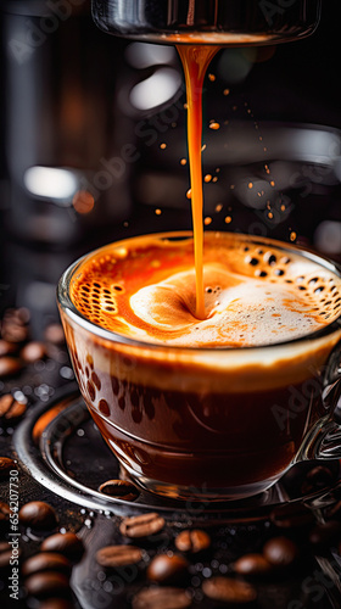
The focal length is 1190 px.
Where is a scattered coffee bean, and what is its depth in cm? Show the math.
Location: (229, 591)
Edges: (202, 586), (256, 596)
Span in the image = sqrt((256 - 202)^2 + (596 - 586)^2) = 55 px
Actual span: about 1.2 cm
Depth = focal length * actual span / span in the image = 1190 * 1.2 / 55 = 26.0 cm
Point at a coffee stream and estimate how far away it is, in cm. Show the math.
Location: (194, 145)
Edges: (194, 45), (199, 318)
Span in the image = sqrt((199 - 194)^2 + (318 - 45)^2) = 273 px
Actual span: about 6.6 cm
Depth = focal length * actual span / span in the image = 1190 * 6.6 / 273 = 28.8 cm
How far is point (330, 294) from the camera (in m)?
0.313
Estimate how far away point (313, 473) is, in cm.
31.7
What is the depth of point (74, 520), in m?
0.294
